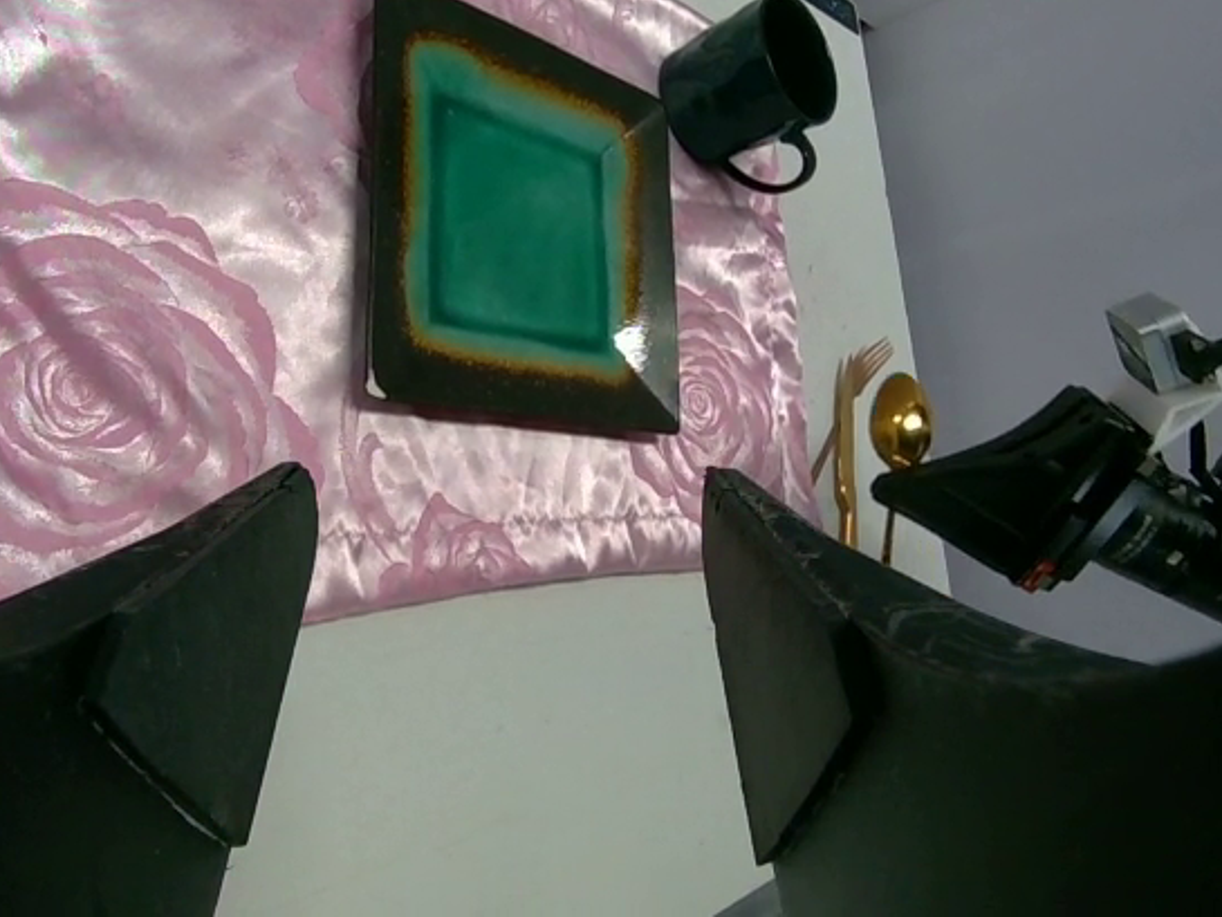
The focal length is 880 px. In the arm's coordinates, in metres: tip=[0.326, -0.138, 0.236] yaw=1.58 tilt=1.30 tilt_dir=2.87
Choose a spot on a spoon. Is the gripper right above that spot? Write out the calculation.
Spoon: at (900, 424)
Going straight down, the gripper lands at: (80, 569)
Gap right in the picture ≈ 0.388 m
Gap up in the picture ≈ 0.099 m
Picture right, in the arm's axes = (cos(yaw), sin(yaw)) = (cos(1.58), sin(1.58)) = (-0.009, 1.000)
Picture up, in the arm's axes = (-sin(yaw), cos(yaw)) = (-1.000, -0.009)
Move = gap right × picture right + gap up × picture up = 0.388 × (-0.009, 1.000) + 0.099 × (-1.000, -0.009) = (-0.102, 0.387) m
Goal = tip + move = (0.326, -0.138) + (-0.102, 0.387) = (0.224, 0.249) m
Distance to move = √((-0.102)² + 0.387²) = 0.400 m
Lined up (within 0.02 m)? 0.400 ≥ 0.02, so no
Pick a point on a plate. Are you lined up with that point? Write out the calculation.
Plate: at (521, 216)
Going straight down, the gripper lands at: (80, 569)
Gap right in the picture ≈ 0.187 m
Gap up in the picture ≈ 0.195 m
Picture right, in the arm's axes = (cos(yaw), sin(yaw)) = (cos(1.58), sin(1.58)) = (-0.009, 1.000)
Picture up, in the arm's axes = (-sin(yaw), cos(yaw)) = (-1.000, -0.009)
Move = gap right × picture right + gap up × picture up = 0.187 × (-0.009, 1.000) + 0.195 × (-1.000, -0.009) = (-0.197, 0.185) m
Goal = tip + move = (0.326, -0.138) + (-0.197, 0.185) = (0.129, 0.047) m
Distance to move = √((-0.197)² + 0.185²) = 0.270 m
Lined up (within 0.02 m)? 0.270 ≥ 0.02, so no
